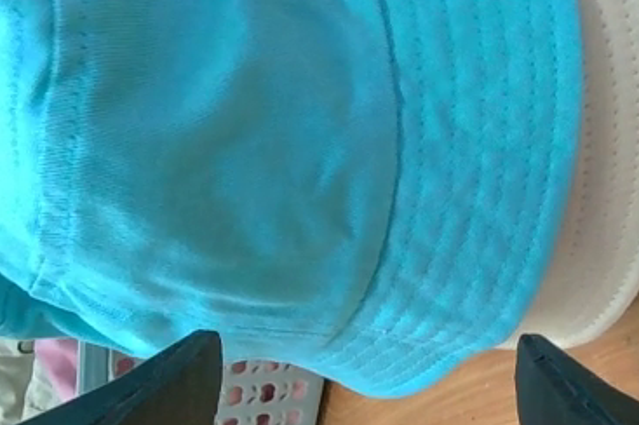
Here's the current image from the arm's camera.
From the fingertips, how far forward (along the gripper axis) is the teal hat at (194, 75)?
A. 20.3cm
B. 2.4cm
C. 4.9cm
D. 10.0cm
C.

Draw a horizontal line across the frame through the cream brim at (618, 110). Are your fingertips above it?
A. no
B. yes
A.

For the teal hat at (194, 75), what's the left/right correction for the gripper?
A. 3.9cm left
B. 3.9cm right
A.

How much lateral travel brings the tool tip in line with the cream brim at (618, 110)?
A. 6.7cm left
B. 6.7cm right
B.

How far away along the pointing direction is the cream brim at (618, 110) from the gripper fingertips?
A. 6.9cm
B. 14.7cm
A.

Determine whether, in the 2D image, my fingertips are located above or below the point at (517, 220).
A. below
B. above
A.

